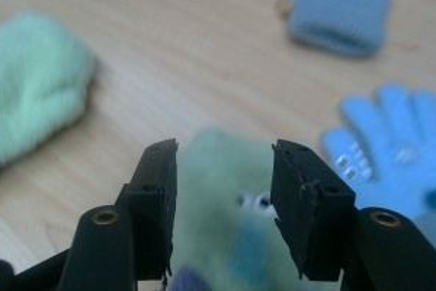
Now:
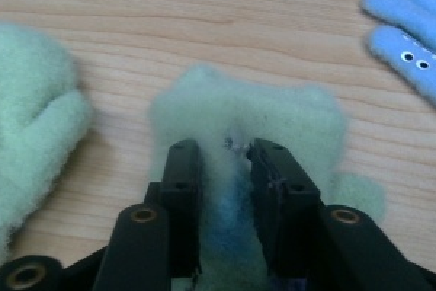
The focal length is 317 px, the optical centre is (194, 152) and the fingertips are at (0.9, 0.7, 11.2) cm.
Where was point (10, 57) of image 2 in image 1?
[47, 50]
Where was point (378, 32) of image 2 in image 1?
[335, 131]
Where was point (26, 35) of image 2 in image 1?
[66, 38]
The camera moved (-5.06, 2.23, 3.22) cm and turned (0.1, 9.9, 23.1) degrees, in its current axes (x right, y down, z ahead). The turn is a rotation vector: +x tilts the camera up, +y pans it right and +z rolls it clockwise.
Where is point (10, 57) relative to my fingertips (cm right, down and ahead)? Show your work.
In image 1: (47, 50)
Lens distortion: small
Corrected for the turn = (47, 50) rotated by (-0.1, -9.9, -23.1) degrees = (-58, 124)
Disparity in x = -58 - 10 = -68 px
Pixels from centre = -58 - 194 = -252 px
Depth = (focal length * move right - pixels from centre * move ahead) / disparity = (317 * (-5.06) - (-252) * 3.22) / (-68) = (-1604.02 - (-811.44)) / (-68) = -792.58 / (-68) = 11.7 cm
Right of the camera = (x - centre x) * depth / focal length = (10 - 194) * 11.7 / 317 = -6.8 cm
Down from the camera = (y - centre y) * depth / focal length = (57 - 152) * 11.7 / 317 = -3.5 cm
From the fingertips = (right, down, depth) - fingertips = (-6.8, -3.5, 11.7) - (0.9, 0.7, 11.2) = (-7.7, -4.2, 0.5) cm
Between the fingers? no
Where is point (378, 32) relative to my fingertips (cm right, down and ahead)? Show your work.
In image 1: (335, 131)
Lens distortion: small
Corrected for the turn = (335, 131) rotated by (-0.1, -9.9, -23.1) degrees = (257, 92)
Disparity in x = 257 - 378 = -121 px
Pixels from centre = 257 - 194 = 63 px
Depth = (focal length * move right - pixels from centre * move ahead) / disparity = (317 * (-5.06) - 63 * 3.22) / (-121) = (-1604.02 - 202.86) / (-121) = -1806.88 / (-121) = 14.9 cm
Right of the camera: about 8.8 cm
Down from the camera: about -5.7 cm
From the fingertips = (right, down, depth) - fingertips = (8.8, -5.7, 14.9) - (0.9, 0.7, 11.2) = (7.9, -6.4, 3.7) cm
Between the fingers? no
